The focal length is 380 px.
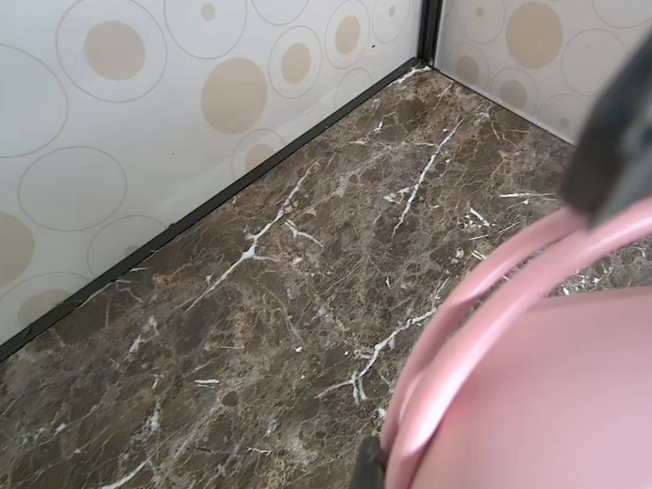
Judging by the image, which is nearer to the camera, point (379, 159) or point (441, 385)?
point (441, 385)

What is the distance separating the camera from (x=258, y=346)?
471 millimetres

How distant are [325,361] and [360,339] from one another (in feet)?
0.15

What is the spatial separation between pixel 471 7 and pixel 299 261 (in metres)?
0.55

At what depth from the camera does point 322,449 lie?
1.322ft

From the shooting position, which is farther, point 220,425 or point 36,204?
point 36,204

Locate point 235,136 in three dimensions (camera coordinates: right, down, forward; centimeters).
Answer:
(-13.0, -15.3, 60.7)

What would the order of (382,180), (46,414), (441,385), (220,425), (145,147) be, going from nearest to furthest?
(441,385) → (220,425) → (46,414) → (145,147) → (382,180)

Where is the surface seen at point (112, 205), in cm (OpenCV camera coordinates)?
(-26.5, -4.7, 54.2)

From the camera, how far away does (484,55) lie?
0.70 m

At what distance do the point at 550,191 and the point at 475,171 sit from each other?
0.394 ft

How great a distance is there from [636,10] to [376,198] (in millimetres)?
455

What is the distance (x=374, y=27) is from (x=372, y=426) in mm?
609

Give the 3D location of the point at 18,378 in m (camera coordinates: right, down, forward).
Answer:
(-0.332, 0.139, 0.489)

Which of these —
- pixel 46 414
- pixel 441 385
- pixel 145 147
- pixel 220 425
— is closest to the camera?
pixel 441 385

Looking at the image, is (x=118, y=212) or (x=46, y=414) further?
(x=118, y=212)

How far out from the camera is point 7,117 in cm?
41.9

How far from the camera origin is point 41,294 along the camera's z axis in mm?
540

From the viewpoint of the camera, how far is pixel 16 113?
42.2cm

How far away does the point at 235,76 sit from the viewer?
55.1 centimetres

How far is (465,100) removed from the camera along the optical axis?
2.192ft

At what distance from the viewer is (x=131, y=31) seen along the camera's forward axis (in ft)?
1.45

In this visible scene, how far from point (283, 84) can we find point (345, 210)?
0.707 feet
